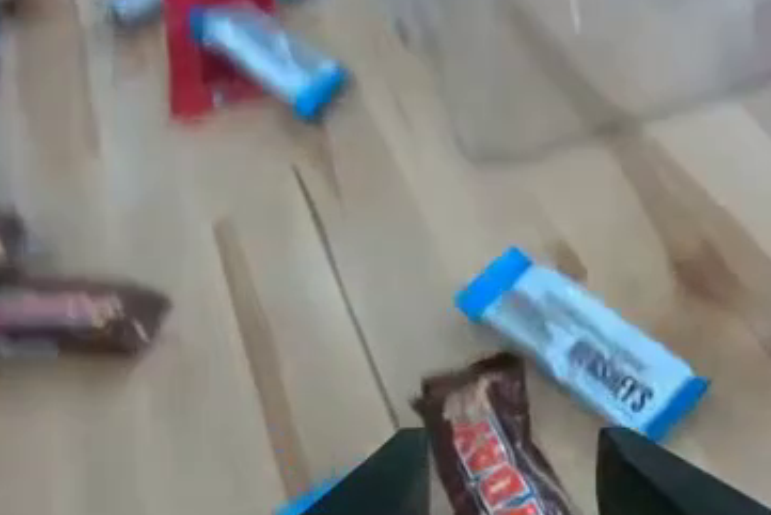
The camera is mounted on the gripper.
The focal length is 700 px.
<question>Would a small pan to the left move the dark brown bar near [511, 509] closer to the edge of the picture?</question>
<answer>Yes</answer>
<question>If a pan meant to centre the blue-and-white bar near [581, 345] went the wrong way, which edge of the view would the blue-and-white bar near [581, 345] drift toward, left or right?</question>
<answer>Right</answer>
